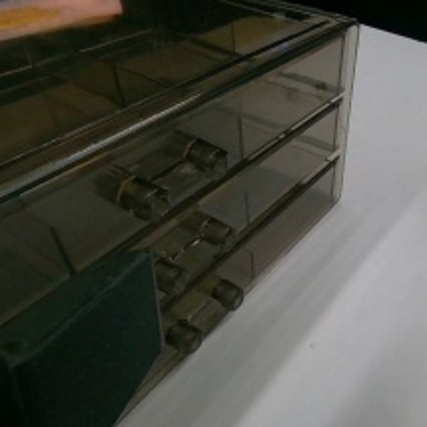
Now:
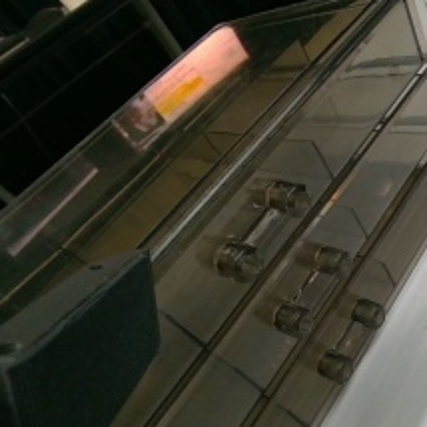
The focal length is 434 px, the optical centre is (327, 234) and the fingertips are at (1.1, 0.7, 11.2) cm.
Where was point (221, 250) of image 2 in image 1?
[128, 183]
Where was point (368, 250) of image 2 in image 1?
[244, 237]
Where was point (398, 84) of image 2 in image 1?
[310, 104]
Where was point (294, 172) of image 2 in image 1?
[215, 139]
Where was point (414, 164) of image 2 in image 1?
[297, 180]
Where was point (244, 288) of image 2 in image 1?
[140, 226]
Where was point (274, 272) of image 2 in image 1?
[163, 225]
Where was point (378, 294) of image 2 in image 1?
[238, 280]
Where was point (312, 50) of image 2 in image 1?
[240, 40]
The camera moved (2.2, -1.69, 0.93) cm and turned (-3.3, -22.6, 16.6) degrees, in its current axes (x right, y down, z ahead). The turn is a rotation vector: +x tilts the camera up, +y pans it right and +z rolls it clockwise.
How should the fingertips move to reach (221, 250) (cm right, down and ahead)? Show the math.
Match in image 1: (128, 183)
Lens distortion: small
Without the rotation = (128, 183) rotated by (3.3, 22.6, -16.6) degrees = (300, 194)
Shift in x = 300 - 221 = 79 px
Pixels from centre = 300 - 327 = -27 px
Depth = (focal length × move right - pixels from centre × move ahead) / shift = (434 × 2.2 - (-27) × 0.93) / 79 = (954.8 - (-25.11)) / 79 = 979.91 / 79 = 12.4 cm
Right of the camera = (x - centre x) × depth / focal length = (221 - 327) × 12.4 / 434 = -3.0 cm
Down from the camera = (y - centre y) × depth / focal length = (250 - 234) × 12.4 / 434 = 0.5 cm
Offset = (right, down, depth) - fingertips = (-3.0, 0.5, 12.4) - (1.1, 0.7, 11.2) = (-4.1, -0.2, 1.2) cm
Between the fingers? maybe
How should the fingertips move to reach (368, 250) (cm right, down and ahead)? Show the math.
Match in image 1: (244, 237)
Lens distortion: small
Without the rotation = (244, 237) rotated by (3.3, 22.6, -16.6) degrees = (416, 211)
Shift in x = 416 - 368 = 48 px
Pixels from centre = 416 - 327 = 89 px
Depth = (focal length × move right - pixels from centre × move ahead) / shift = (434 × 2.2 - 89 × 0.93) / 48 = (954.8 - 82.77) / 48 = 872.03 / 48 = 18.2 cm
Right of the camera = (x - centre x) × depth / focal length = (368 - 327) × 18.2 / 434 = 1.7 cm
Down from the camera = (y - centre y) × depth / focal length = (250 - 234) × 18.2 / 434 = 0.7 cm
Offset = (right, down, depth) - fingertips = (1.7, 0.7, 18.2) - (1.1, 0.7, 11.2) = (0.6, 0.0, 7.0) cm
Between the fingers? no
